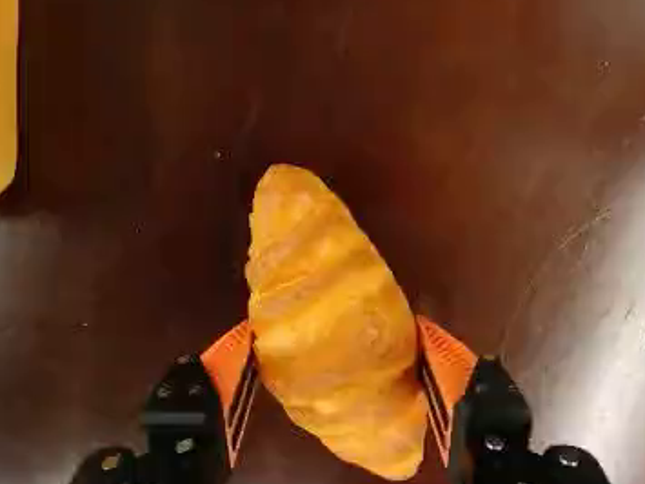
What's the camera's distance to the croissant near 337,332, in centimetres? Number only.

15.6

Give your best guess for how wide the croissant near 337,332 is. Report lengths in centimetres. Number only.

6.1

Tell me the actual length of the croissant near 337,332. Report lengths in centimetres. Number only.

11.6

